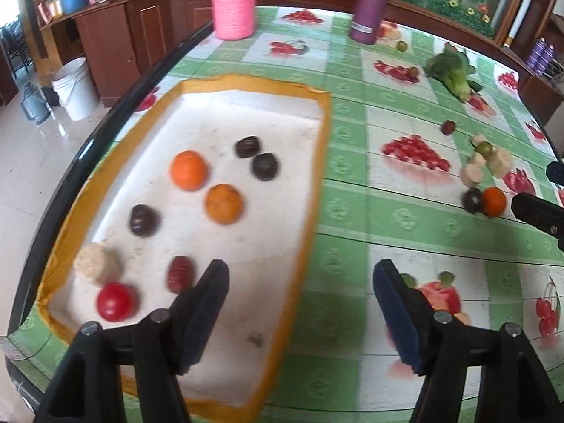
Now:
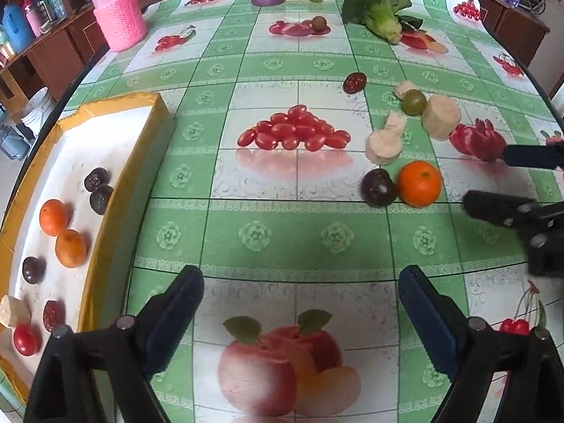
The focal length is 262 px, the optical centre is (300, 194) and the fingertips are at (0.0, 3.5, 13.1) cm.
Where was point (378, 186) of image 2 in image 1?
[473, 199]
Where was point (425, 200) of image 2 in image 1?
[498, 212]
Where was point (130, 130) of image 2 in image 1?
[281, 115]
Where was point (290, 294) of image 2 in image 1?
[431, 260]
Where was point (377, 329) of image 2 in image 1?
[478, 288]
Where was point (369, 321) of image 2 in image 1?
[473, 283]
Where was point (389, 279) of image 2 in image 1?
[481, 258]
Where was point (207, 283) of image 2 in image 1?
[375, 248]
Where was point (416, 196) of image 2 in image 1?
[493, 209]
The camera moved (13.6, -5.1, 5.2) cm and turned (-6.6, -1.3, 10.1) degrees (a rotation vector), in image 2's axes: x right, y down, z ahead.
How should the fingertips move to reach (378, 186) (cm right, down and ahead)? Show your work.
Match in image 1: (473, 199)
Lens distortion: too large to triangulate
Estimated depth ≈ 17.6 cm
Right of the camera ≈ 5.4 cm
Down from the camera ≈ -0.6 cm
Offset = (right, down, depth) - fingertips = (5.4, -0.6, 17.6) - (0.0, 3.5, 13.1) = (5.4, -4.1, 4.5) cm
Between the fingers? no
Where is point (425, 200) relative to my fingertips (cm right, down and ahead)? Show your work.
Match in image 1: (498, 212)
Lens distortion: too large to triangulate
Estimated depth ≈ 17.3 cm
Right of the camera ≈ 9.0 cm
Down from the camera ≈ 0.4 cm
Offset = (right, down, depth) - fingertips = (9.0, 0.4, 17.3) - (0.0, 3.5, 13.1) = (9.0, -3.1, 4.2) cm
Between the fingers? no
